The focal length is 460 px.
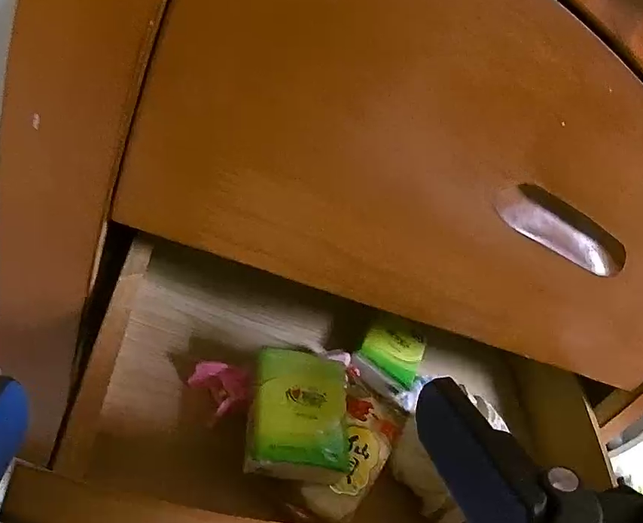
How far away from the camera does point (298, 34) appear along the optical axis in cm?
12.2

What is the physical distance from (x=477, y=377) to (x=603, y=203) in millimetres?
237

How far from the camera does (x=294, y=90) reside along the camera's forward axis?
0.13 meters

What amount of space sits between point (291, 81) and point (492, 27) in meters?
0.07

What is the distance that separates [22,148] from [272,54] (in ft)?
0.29

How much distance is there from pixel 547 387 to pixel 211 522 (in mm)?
342

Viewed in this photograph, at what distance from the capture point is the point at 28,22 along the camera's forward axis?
0.332ft

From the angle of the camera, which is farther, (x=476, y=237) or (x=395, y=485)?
(x=395, y=485)

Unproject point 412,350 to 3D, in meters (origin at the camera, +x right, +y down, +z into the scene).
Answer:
(0.067, 0.062, 0.324)

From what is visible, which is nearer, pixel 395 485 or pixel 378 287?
pixel 378 287

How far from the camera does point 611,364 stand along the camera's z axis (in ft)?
0.85

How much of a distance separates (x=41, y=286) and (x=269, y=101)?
12.1 cm

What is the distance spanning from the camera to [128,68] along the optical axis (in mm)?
117

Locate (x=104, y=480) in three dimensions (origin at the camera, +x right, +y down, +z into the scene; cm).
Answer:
(-9.3, 10.1, 17.6)

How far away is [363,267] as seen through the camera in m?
0.18

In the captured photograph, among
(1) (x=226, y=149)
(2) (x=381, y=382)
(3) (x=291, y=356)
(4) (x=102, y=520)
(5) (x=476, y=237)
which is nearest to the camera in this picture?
(4) (x=102, y=520)

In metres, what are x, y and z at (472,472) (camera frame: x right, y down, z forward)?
(0.034, 0.044, 0.087)

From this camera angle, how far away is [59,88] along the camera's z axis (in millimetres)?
117

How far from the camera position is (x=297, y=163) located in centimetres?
14.9

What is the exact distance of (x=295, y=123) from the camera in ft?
0.46

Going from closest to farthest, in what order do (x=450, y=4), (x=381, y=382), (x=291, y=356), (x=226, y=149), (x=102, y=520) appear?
(x=102, y=520)
(x=450, y=4)
(x=226, y=149)
(x=291, y=356)
(x=381, y=382)

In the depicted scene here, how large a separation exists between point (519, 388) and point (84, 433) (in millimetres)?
369
